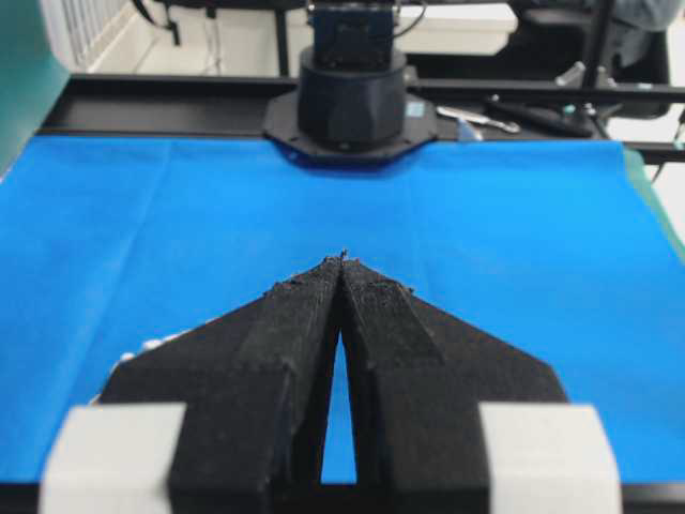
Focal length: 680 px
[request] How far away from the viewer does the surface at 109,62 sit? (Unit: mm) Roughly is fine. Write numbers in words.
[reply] Two thousand four hundred seventy-five millimetres
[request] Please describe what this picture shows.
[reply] A black gripper with white patches on its fingers is held over a bright blue surface, with a partly hidden white item behind the left finger and dark mounted equipment along the far edge.
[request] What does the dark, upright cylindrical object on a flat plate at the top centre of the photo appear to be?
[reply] The base of a robot arm
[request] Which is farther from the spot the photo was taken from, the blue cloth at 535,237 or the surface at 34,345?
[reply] The blue cloth at 535,237
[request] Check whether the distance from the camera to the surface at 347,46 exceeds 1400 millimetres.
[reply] No
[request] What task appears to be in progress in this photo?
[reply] Unclear; possibly reaching toward a partly hidden white item
